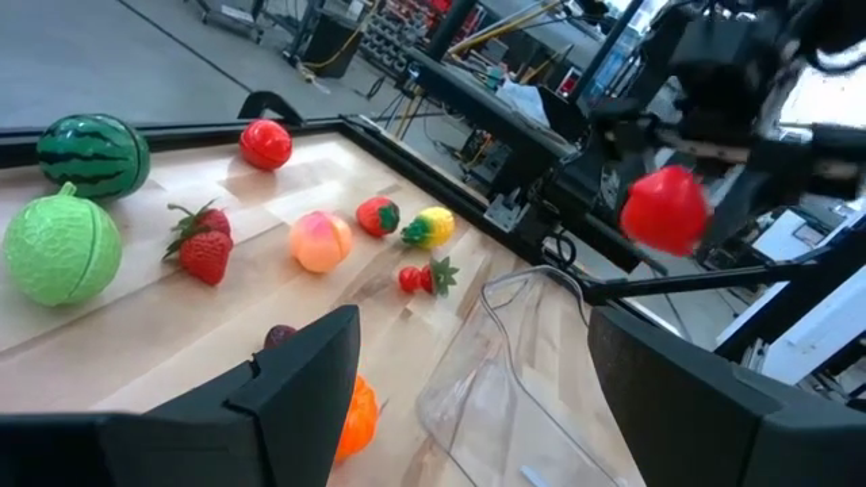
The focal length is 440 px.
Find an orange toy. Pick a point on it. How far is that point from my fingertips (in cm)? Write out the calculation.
Where the fingertips would meet: at (477, 324), depth ≈ 11.0 cm
Orange toy: at (320, 234), depth ≈ 36.6 cm
Forward = object depth − fingertip depth = 36.6 − 11.0 = 25.6 cm
Right of the fingertips ≈ -10.7 cm
Down from the fingertips ≈ -3.0 cm
Straight-line distance = √(forward² + right² + down²) = √(25.6² + (-10.7)² + (-3.0)²) = 27.9 cm
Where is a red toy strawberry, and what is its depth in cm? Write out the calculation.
Location: (376, 214)
Edge pixels: (356, 216), (398, 216)
Apparent size = 398 − 356 = 42 px
True size ≈ 4.7 cm
Distance = focal length × true size / apparent size = 440 × 4.7 / 42 = 49.2 cm
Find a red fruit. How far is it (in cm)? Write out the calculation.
Location: (206, 249)
Edge pixels: (197, 277), (210, 231)
Apparent size = √((210 − 197)² + (277 − 231)²) = 48 px
True size ≈ 3.3 cm
Distance = focal length × true size / apparent size = 440 × 3.3 / 48 = 30.2 cm
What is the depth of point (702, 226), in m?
0.285
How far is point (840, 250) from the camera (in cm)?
62.1
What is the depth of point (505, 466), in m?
0.316
